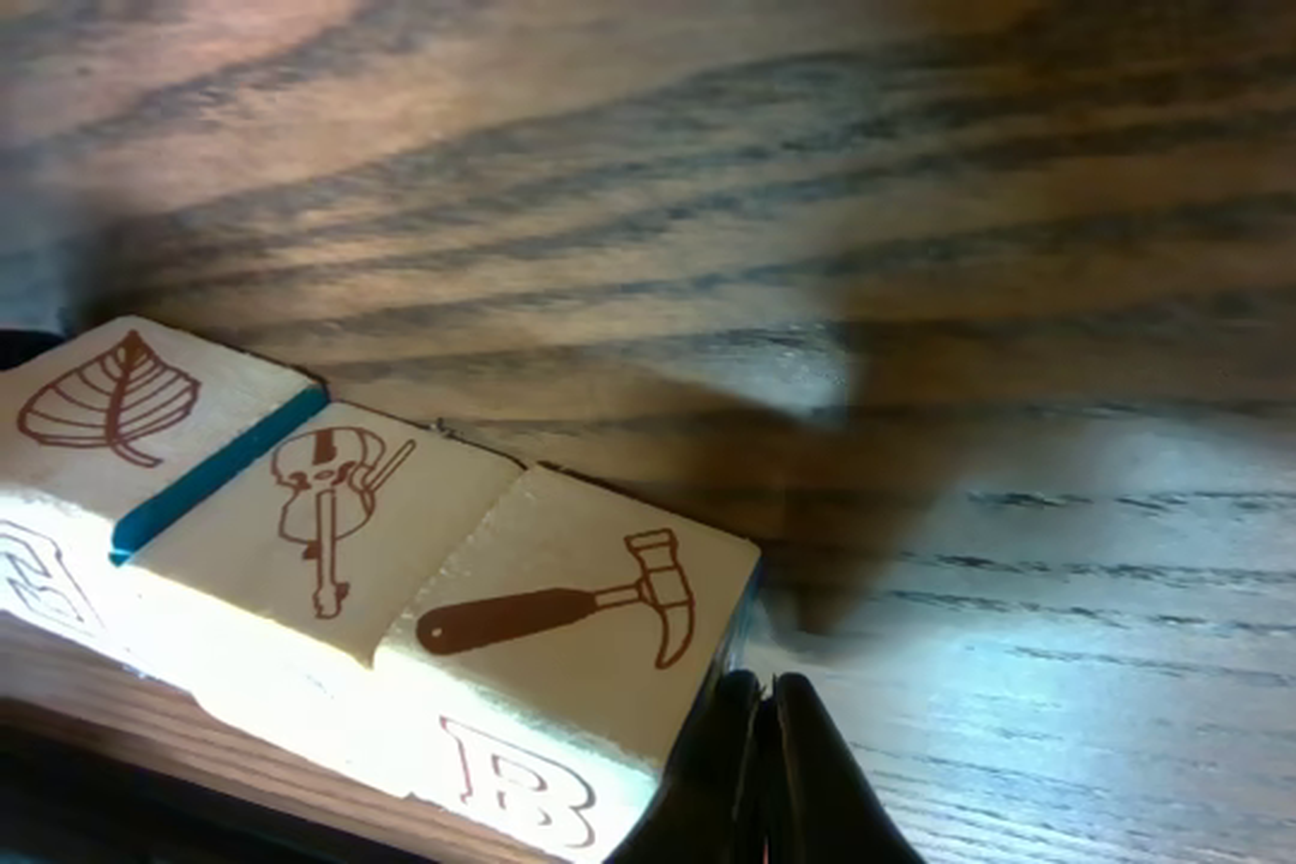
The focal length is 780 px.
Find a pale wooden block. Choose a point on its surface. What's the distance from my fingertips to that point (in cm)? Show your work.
Where the fingertips would meet: pixel (759, 714), depth ≈ 9.5 cm
Pale wooden block: pixel (546, 651), depth ≈ 7.5 cm
Forward = object depth - fingertip depth = 7.5 - 9.5 = -2.0 cm
Right of the fingertips ≈ -2.1 cm
Down from the fingertips ≈ -1.3 cm
Total distance = √(forward² + right² + down²) = √((-2.0)² + (-2.1)² + (-1.3)²) = 3.2 cm
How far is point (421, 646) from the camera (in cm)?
7.4
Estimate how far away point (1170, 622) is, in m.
0.080
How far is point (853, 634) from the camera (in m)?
0.097
